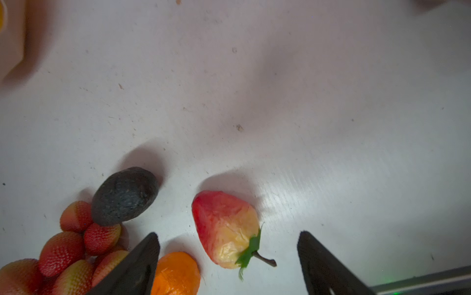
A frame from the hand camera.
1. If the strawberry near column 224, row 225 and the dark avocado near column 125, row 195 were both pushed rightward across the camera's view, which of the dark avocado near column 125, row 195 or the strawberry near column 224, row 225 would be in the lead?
the strawberry
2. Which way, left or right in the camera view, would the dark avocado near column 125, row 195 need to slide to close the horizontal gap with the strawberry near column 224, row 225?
right
